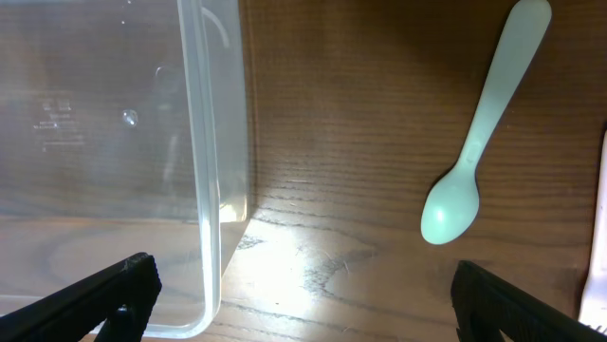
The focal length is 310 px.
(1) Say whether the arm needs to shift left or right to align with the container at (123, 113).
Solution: left
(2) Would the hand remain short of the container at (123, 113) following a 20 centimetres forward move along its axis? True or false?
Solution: false
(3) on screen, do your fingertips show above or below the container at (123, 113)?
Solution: below
